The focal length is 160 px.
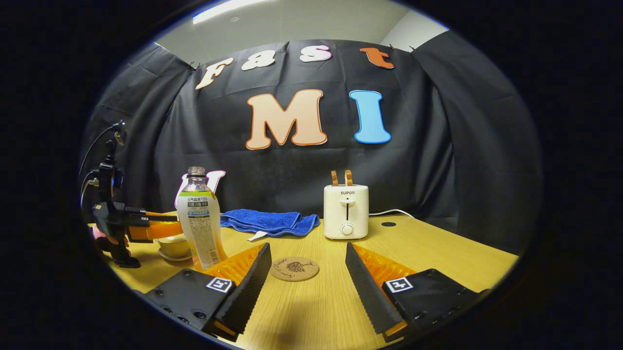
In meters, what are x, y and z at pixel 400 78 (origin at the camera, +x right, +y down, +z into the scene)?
(0.509, -0.659, 0.614)

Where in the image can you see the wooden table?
(438, 253)

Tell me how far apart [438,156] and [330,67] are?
803 mm

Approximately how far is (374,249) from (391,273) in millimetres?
304

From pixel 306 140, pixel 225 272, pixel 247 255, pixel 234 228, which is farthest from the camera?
pixel 306 140

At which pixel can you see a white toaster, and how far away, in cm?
(345,211), 40.2 cm

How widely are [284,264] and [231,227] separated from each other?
34.4cm

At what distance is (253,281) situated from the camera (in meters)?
0.081

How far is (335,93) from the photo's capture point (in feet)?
2.217

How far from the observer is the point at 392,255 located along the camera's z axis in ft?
0.952

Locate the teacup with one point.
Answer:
(173, 247)

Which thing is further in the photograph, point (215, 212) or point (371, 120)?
point (371, 120)

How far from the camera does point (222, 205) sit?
775 millimetres

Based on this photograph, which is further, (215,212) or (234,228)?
(234,228)

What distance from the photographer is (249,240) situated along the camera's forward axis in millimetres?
413

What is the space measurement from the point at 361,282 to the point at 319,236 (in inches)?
15.76

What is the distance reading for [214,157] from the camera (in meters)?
0.766

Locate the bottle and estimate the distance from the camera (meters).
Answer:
(200, 223), 0.170 meters

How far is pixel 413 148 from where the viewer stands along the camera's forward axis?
0.630 meters

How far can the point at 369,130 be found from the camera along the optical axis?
66.1 cm

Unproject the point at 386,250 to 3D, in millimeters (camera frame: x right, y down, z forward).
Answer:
(186, 203, 321)

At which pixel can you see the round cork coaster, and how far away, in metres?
(294, 269), 0.268 metres
